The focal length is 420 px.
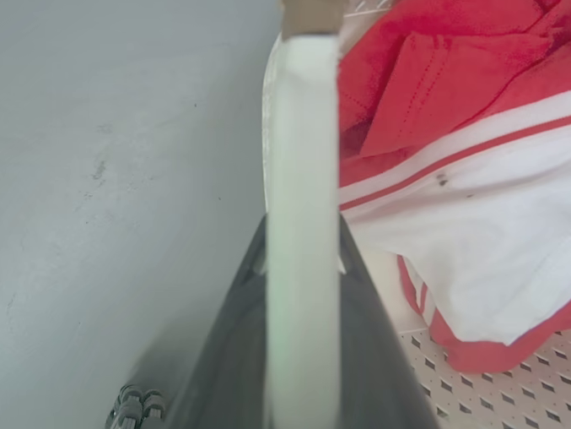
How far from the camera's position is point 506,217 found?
0.201 metres

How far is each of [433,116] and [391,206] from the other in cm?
5.2

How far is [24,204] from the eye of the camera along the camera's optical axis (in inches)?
16.67

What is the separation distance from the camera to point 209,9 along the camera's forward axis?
41.0 cm

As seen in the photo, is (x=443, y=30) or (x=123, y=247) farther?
(x=123, y=247)

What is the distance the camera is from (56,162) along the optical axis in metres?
0.420

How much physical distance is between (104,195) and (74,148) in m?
0.054

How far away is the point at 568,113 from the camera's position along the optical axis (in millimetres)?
177

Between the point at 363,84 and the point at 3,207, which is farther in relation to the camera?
the point at 3,207

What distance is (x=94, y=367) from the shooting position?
464 mm

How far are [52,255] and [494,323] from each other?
411mm

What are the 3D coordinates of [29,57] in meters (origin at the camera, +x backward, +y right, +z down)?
(-0.403, -0.248, -0.152)

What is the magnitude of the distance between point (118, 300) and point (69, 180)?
0.441 feet

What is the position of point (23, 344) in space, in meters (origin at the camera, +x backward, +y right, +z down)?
(-0.450, -0.273, 0.136)

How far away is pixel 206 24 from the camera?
0.413 meters

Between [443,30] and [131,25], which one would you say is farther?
[131,25]

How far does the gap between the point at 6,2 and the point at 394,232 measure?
42.1 centimetres

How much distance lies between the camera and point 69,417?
1.537 ft

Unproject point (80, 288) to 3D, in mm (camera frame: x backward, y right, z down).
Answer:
(-445, -212, 76)

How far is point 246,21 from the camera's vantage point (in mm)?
414

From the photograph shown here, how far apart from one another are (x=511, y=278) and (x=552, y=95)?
9.4 cm
